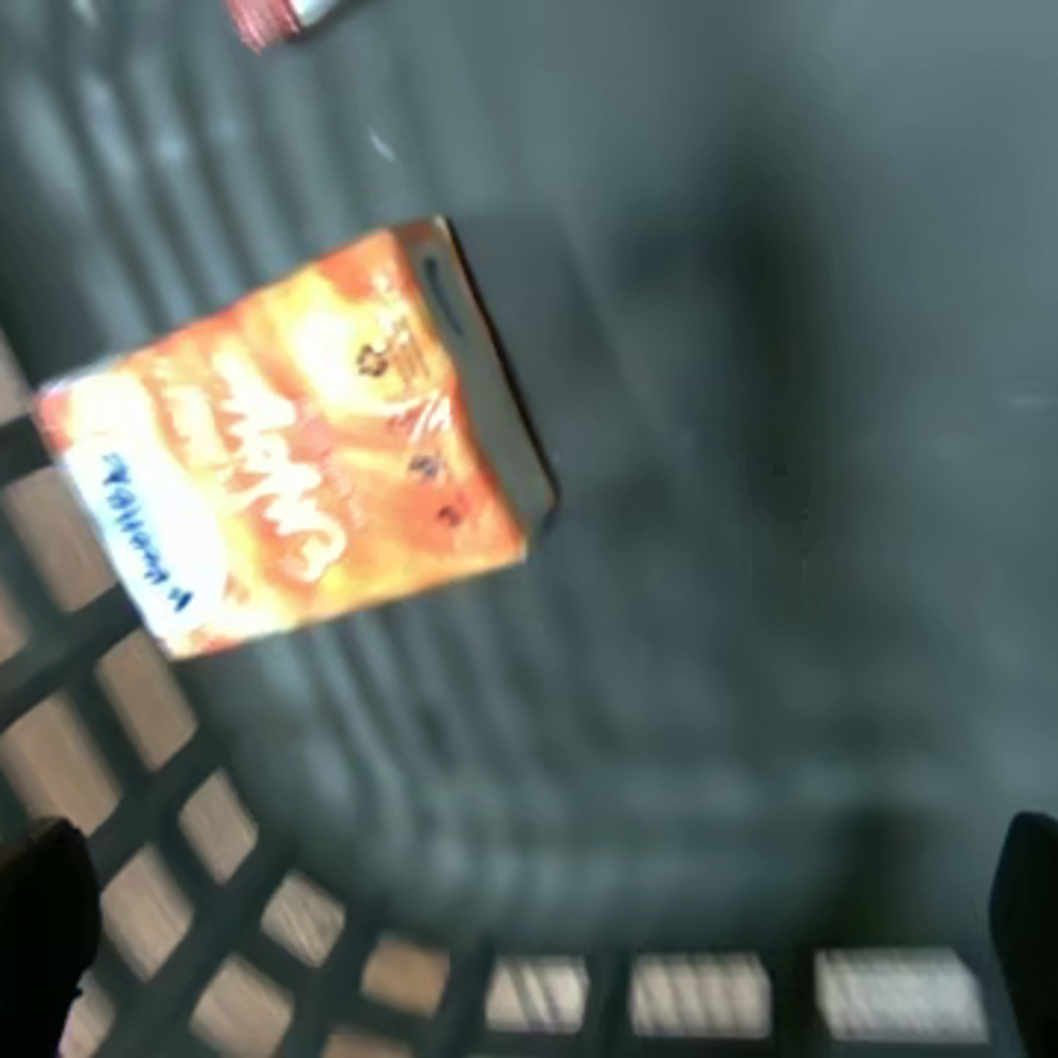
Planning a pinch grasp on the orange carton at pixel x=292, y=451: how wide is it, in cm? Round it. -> 5 cm.
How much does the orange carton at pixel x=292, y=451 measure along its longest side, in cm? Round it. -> 8 cm.
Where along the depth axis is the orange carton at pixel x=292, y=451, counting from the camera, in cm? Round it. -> 15 cm.
